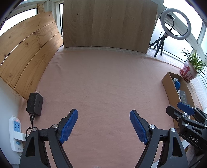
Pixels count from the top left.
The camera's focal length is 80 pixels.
Camera-to-wooden board located at x=108, y=24 range (inches)? Answer in a sentence. The distance between the lens and the wooden board located at x=108, y=24 is 13.1 in.
between the surface at x=132, y=69 and the surface at x=127, y=112 which is further from camera
Answer in a sentence. Between the surface at x=132, y=69 and the surface at x=127, y=112, the one lying at greater depth is the surface at x=132, y=69.
what is distance of the surface at x=87, y=59 to the camera
Report lengths in inches. Answer in a sentence. The distance from the camera to the surface at x=87, y=59 is 13.5 in.
Depth to the surface at x=57, y=47, please. Report lengths in inches. Answer in a sentence. The picture puts the surface at x=57, y=47 at a depth of 14.7 in.
Which is closer to where the photo was taken from, the surface at x=95, y=139 or the surface at x=63, y=132? Answer in a sentence. Weighing the surface at x=95, y=139 against the surface at x=63, y=132 for camera distance, the nearer is the surface at x=63, y=132.
Tell me how far into the scene the surface at x=41, y=47 sits, measured from the camera. Report lengths in inches. Answer in a sentence. From where the picture was taken, the surface at x=41, y=47 is about 9.7 in away.
Any idea how far the wooden board located at x=108, y=24 is from the surface at x=63, y=132 (inches)? Answer in a sentence. Going straight from the wooden board located at x=108, y=24 to the surface at x=63, y=132 covers 18.9 in.
